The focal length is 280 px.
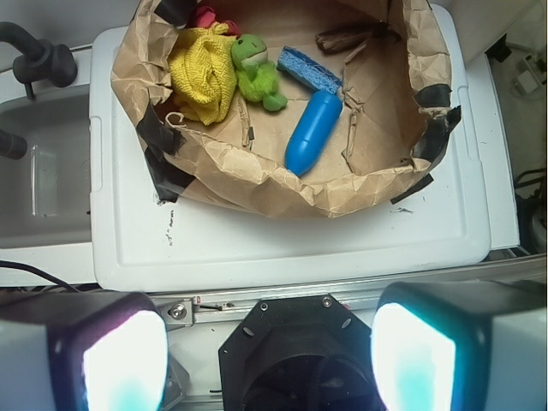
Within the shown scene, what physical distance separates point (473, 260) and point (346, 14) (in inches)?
11.98

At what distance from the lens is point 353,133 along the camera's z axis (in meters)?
0.29

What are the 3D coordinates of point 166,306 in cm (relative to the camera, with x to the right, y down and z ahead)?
(-10.2, 10.5, 30.4)

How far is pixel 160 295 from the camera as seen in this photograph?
30.9cm

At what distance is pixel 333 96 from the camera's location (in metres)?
0.28

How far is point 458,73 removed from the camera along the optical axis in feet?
1.03

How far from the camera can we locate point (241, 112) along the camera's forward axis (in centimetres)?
30.0

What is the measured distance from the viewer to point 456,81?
0.31m

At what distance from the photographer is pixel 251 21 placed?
29.5 centimetres

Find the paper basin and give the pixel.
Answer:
(257,184)

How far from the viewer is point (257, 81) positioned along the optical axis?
0.904ft

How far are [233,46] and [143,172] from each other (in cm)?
16.4

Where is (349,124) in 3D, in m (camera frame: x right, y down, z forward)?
(0.094, -0.089, 0.293)
